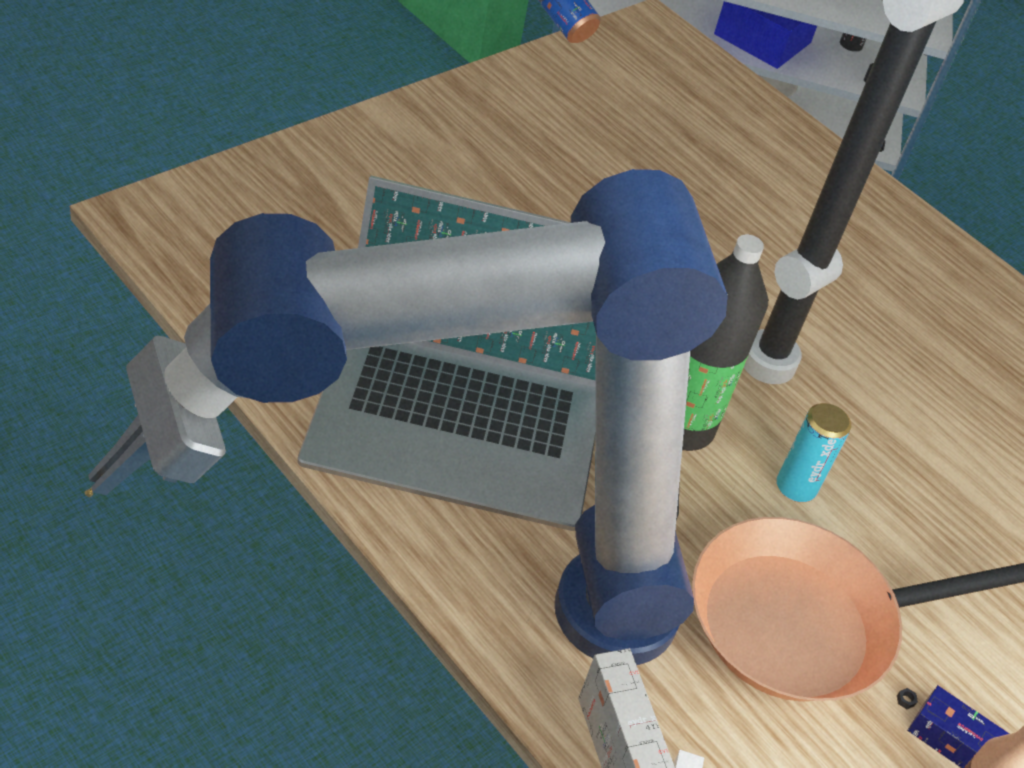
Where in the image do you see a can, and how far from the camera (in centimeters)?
[813,452], 161.5 centimeters

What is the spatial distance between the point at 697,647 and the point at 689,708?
0.256 ft

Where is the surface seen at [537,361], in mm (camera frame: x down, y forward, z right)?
(-29, 1741, 32)

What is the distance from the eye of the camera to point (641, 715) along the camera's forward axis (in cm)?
135.4

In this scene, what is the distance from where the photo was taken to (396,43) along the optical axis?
347.8cm

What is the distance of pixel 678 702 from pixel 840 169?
0.629m

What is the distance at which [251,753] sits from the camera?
7.072 ft

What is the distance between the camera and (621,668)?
54.56 inches

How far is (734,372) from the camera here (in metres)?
1.619

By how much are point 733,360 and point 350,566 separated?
1040 mm

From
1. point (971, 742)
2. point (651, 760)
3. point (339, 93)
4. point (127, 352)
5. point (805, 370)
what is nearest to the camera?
point (651, 760)

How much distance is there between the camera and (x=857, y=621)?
1577 millimetres

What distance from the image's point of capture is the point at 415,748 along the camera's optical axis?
2.203 metres

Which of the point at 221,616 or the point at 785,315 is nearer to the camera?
the point at 785,315

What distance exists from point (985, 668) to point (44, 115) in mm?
2392

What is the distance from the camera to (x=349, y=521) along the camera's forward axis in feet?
5.142

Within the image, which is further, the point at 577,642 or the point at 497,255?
the point at 577,642

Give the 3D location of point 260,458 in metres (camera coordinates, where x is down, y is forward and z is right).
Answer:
(0.138, 2.542, -0.466)
